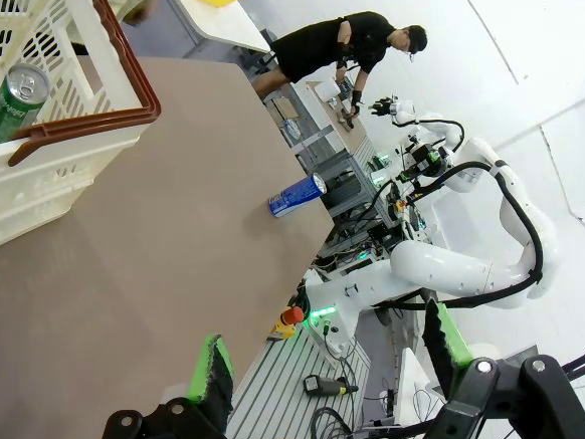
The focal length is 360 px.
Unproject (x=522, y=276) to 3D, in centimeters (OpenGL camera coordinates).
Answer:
(57.1, -14.2, -77.5)

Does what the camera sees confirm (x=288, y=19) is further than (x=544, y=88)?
Yes

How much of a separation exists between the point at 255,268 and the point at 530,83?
12.842 ft

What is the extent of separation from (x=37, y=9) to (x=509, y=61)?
13.502 feet

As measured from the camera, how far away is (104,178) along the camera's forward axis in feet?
1.546

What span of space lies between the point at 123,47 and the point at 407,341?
4191 mm

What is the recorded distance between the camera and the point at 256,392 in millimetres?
734

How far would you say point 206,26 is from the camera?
99.8 cm

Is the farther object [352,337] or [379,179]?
[379,179]

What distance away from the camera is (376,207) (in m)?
2.382

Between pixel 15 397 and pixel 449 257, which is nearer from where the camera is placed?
pixel 15 397

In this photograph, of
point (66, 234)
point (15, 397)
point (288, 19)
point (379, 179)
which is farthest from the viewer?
point (288, 19)

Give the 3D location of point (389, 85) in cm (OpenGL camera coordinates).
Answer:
(105.6, 147.0, -372.1)

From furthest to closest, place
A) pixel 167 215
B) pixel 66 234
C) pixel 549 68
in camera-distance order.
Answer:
1. pixel 549 68
2. pixel 167 215
3. pixel 66 234

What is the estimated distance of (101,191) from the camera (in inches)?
18.06

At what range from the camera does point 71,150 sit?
0.241 meters

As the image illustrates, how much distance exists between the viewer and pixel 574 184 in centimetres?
330.8

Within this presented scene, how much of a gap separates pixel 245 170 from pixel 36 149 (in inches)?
25.03

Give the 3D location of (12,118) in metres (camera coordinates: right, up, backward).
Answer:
(-0.260, 0.094, -0.258)

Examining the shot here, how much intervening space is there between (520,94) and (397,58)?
141.5cm

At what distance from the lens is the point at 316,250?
950 mm

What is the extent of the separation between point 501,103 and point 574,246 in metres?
1.741

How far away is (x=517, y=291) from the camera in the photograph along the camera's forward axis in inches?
30.18
